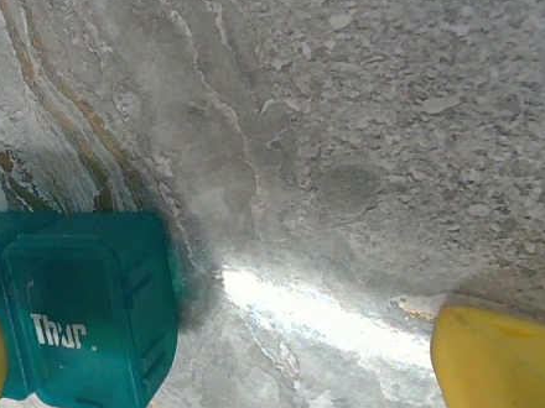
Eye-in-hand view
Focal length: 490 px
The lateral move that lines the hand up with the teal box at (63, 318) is 3.1 centimetres left.
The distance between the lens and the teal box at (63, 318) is 9.8 centimetres.
